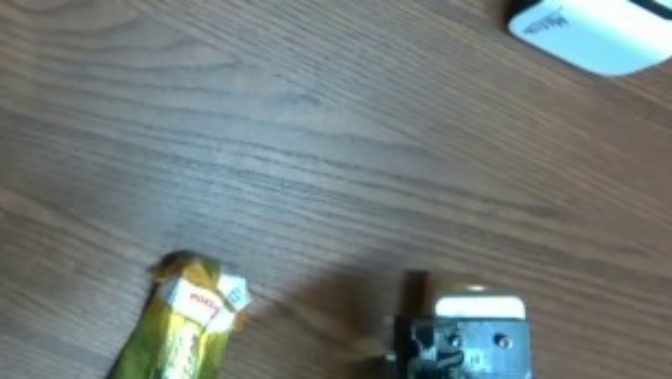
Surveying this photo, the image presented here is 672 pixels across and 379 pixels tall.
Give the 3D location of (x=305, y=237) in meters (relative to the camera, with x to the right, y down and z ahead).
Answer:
(-0.020, 0.030, 0.441)

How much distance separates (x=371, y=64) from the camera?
45.2 cm

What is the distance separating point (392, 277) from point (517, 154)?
116mm

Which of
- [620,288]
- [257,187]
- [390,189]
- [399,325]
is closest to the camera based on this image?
[399,325]

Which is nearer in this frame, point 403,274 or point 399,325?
point 399,325

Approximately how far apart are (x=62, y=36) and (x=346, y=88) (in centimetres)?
17.4

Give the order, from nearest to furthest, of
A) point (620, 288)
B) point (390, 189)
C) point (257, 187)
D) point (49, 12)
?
point (49, 12)
point (257, 187)
point (390, 189)
point (620, 288)

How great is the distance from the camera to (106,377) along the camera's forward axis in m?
0.40

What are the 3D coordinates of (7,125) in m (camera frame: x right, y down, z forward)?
(-0.185, -0.036, 0.378)

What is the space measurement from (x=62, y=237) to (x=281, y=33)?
0.584 ft

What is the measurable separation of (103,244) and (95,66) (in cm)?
10.3

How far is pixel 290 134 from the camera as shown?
43.5cm

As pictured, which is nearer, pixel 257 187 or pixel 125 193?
pixel 125 193

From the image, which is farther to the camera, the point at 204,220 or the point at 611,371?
the point at 611,371

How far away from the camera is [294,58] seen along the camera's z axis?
43.4 centimetres

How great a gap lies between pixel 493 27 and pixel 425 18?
0.156ft

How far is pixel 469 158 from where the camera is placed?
0.48 metres

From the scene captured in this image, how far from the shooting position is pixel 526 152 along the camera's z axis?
1.612ft

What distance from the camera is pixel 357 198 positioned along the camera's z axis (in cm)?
45.2

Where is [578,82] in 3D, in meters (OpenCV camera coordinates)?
(0.158, -0.071, 0.503)

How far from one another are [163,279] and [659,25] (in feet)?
1.05

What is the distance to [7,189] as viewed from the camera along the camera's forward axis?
14.92 inches

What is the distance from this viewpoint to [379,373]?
460 millimetres
